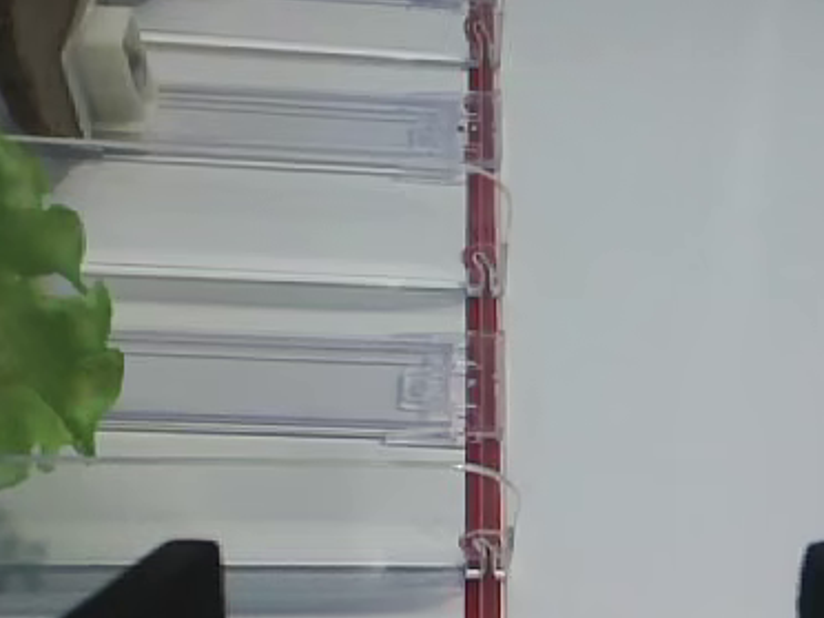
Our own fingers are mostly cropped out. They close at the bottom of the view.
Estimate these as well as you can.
What distance along the pointing axis separates the jaws from the rack located at column 295, row 384?
Answer:
8.2 inches
How far is the rack located at column 295, row 384 laterally from where the fingertips are?
Answer:
left 2.7 inches
